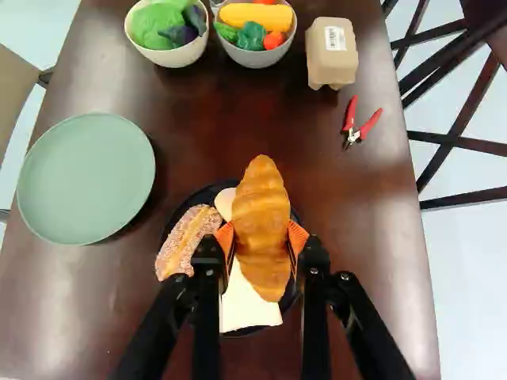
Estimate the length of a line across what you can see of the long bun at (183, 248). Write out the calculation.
Actual span ≈ 12.6 cm
Endpoints: (167, 278), (208, 205)
Span in the image = √((208 - 167)² + (278 - 205)²) = 84 px
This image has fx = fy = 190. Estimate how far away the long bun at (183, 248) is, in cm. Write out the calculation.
Distance from the camera = focal length · actual span / span in the image = 190 · 12.6 / 84 = 28.5 cm
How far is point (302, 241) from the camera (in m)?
0.155
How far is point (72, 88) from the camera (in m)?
0.406
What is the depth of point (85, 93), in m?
0.404
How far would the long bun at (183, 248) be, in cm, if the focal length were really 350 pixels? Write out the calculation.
Distance from the camera = focal length · actual span / span in the image = 350 · 12.6 / 84 = 52.5 cm
